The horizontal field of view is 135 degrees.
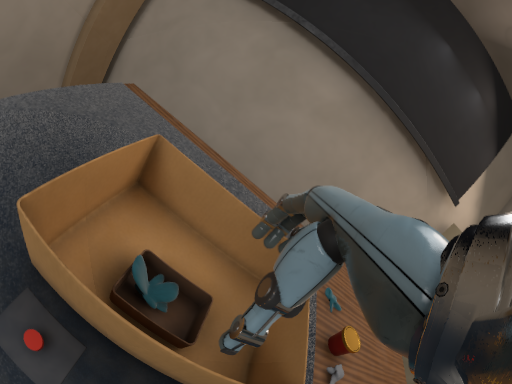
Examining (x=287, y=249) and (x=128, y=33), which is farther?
(x=128, y=33)

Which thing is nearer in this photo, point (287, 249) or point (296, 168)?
point (287, 249)

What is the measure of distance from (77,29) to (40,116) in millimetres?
1175

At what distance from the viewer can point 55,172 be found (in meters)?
0.30

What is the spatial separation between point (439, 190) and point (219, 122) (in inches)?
64.10

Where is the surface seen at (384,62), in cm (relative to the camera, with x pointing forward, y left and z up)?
(90.1, -70.7, 71.2)

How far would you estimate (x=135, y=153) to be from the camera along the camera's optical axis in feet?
1.13

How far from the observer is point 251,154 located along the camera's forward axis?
1.38 meters

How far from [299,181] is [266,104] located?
0.53 meters

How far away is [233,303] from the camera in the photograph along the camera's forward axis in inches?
15.58

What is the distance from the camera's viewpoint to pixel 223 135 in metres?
1.37

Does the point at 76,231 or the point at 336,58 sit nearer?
the point at 76,231

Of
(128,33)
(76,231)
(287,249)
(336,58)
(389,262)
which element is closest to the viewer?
(389,262)

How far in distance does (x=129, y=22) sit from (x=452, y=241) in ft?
6.13

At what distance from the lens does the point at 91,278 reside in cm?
24.5

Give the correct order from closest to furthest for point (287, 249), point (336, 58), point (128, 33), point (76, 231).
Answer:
point (287, 249), point (76, 231), point (336, 58), point (128, 33)

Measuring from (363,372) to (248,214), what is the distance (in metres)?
0.62

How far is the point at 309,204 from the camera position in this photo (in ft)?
0.45

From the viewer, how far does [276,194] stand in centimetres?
146.2

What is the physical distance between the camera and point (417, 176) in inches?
46.82

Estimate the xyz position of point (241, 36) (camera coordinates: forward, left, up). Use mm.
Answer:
(1080, 88, 940)

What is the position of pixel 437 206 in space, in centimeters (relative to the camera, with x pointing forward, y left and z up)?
(122.6, -135.7, -10.8)

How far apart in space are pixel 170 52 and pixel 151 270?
4.725ft
